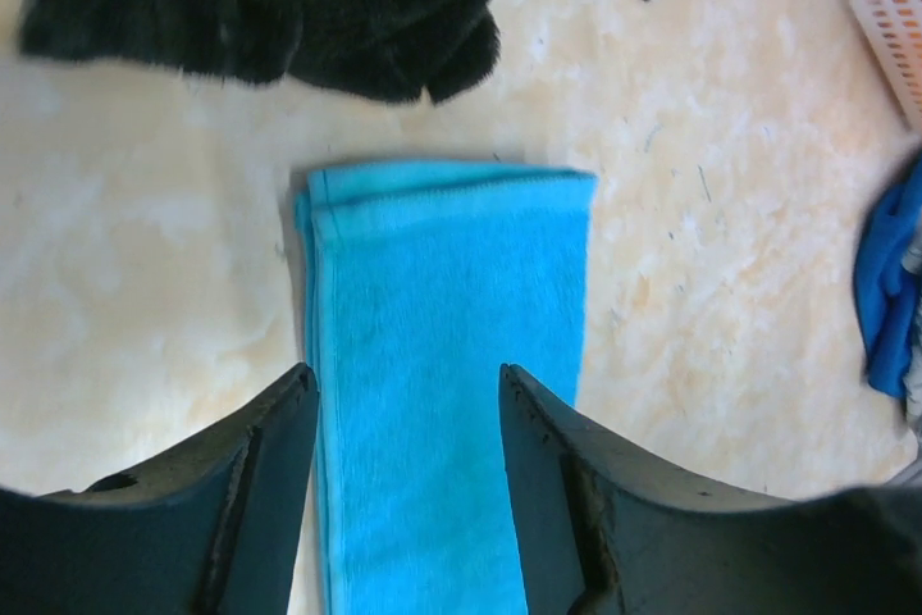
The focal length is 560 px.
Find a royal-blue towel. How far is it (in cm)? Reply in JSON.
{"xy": [886, 287], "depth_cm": 43.7}
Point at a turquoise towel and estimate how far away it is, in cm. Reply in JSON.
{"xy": [444, 242], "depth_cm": 22.9}
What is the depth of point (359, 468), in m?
0.223
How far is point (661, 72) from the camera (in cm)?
28.4
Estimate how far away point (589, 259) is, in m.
0.284
